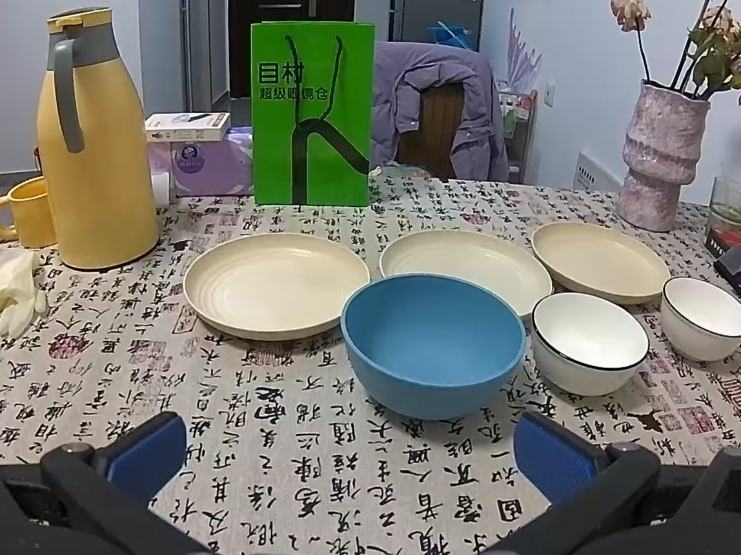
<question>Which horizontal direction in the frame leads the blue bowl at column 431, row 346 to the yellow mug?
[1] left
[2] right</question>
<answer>1</answer>
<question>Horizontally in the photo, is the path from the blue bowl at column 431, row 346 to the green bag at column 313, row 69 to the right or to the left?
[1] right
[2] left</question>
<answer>2</answer>
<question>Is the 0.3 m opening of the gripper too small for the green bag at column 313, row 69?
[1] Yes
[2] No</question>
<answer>2</answer>
